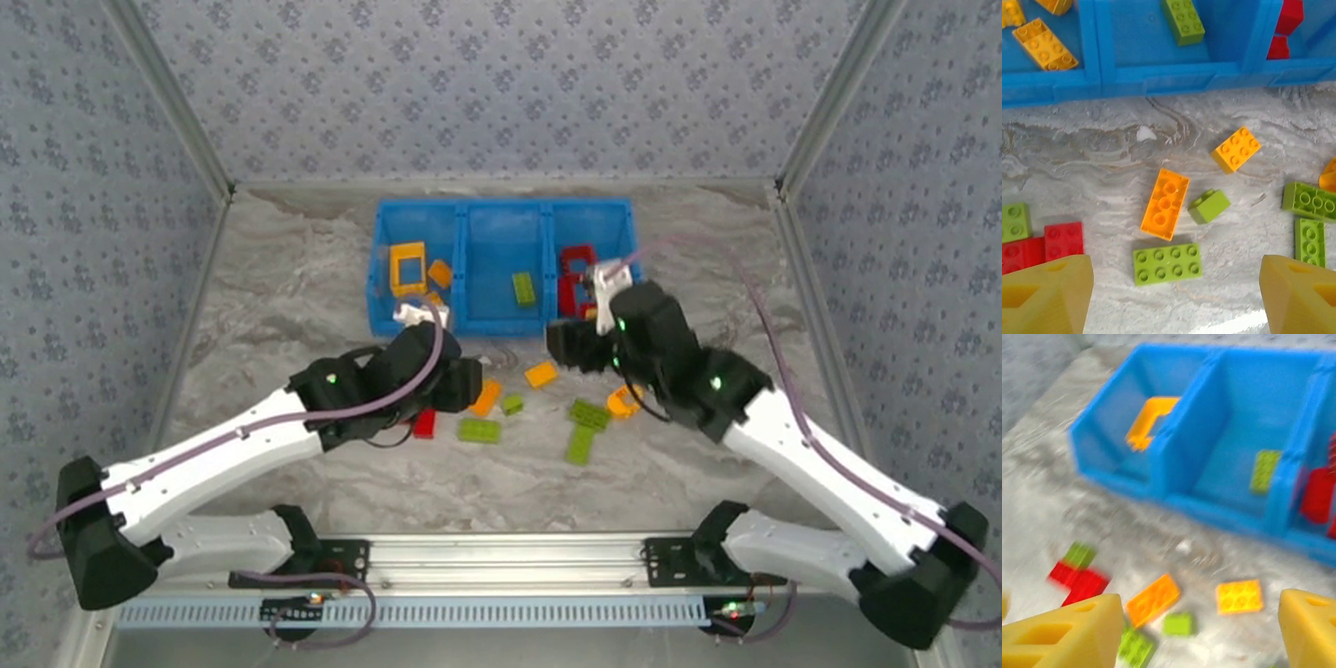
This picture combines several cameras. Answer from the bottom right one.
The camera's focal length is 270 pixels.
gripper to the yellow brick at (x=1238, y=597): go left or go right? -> Right.
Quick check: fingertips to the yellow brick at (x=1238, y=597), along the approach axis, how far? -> About 160mm.
